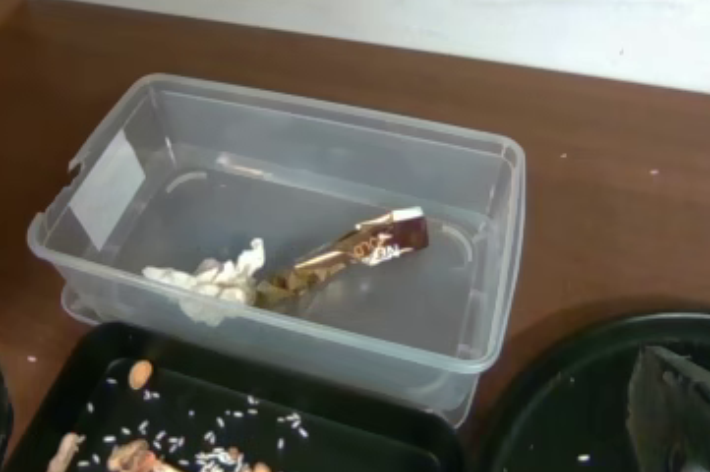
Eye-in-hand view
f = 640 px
- How far do the arm's fingertips sit from the gold-brown wrapper? Give it in metres. Return JSON.
- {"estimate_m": 0.408}
- Relative to the hand, does the shallow black tray at [376, 461] fall on the left or right? Return JSON.
- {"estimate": "right"}
- How far should the end effector advance along its axis to be level with the shallow black tray at [376, 461]? Give it in metres. Return JSON.
- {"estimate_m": 0.218}
- In the wrist-mounted camera's frame, is an up or a down shift needed to point at the shallow black tray at [376, 461]? Return JSON.
- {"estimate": "down"}
